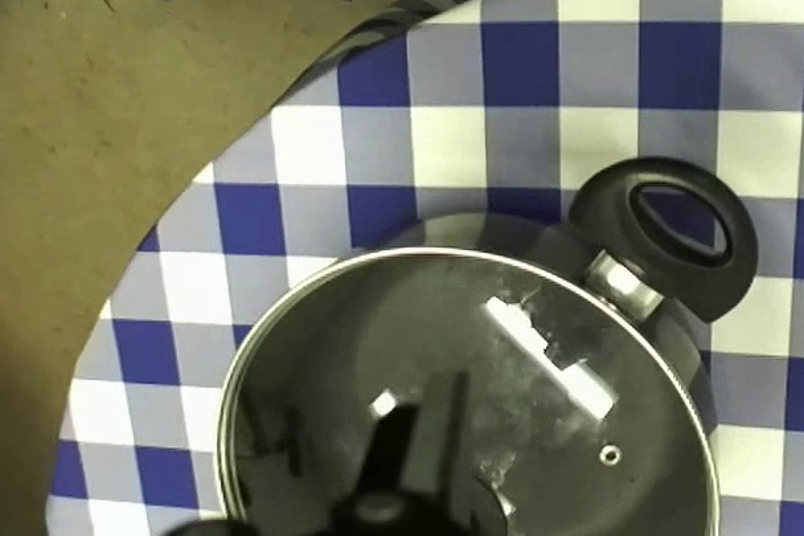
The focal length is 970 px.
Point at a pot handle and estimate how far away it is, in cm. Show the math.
Position in the image: (692, 275)
Opposite edges: (604, 170), (750, 284)
Span in pixels = √((750 - 604)² + (284 - 170)²) = 185 px
Physical span ≈ 7.7 cm
Depth = focal length × physical span / span in pixels = 970 × 7.7 / 185 = 40.4 cm
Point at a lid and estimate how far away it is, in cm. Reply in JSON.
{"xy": [586, 438], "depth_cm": 56.0}
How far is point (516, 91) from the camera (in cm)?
50.7
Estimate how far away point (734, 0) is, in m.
0.469
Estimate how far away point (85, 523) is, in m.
0.664
